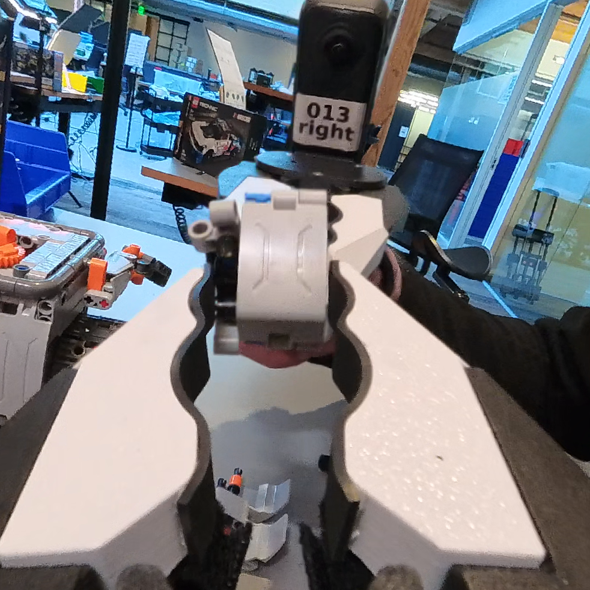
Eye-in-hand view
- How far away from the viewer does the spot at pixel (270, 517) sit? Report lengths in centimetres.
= 26.4
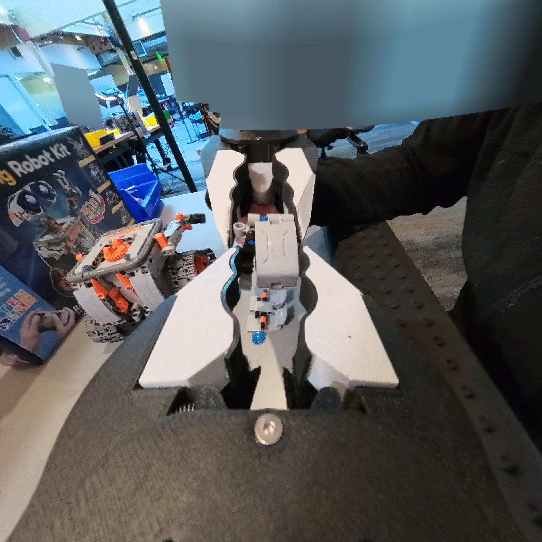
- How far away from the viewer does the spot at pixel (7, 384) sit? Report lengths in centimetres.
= 29.6
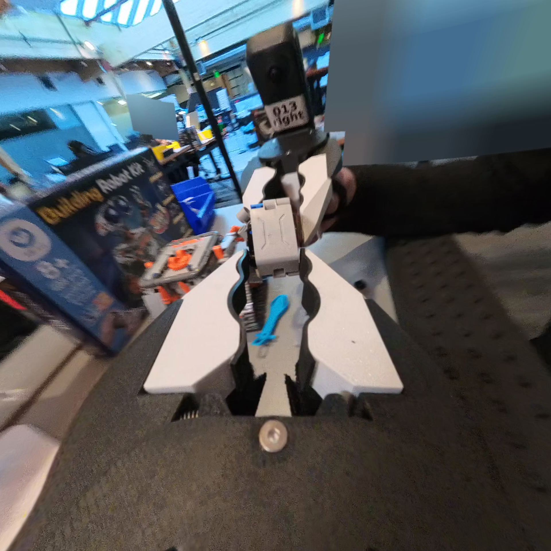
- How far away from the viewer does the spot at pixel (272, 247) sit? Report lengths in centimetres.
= 12.8
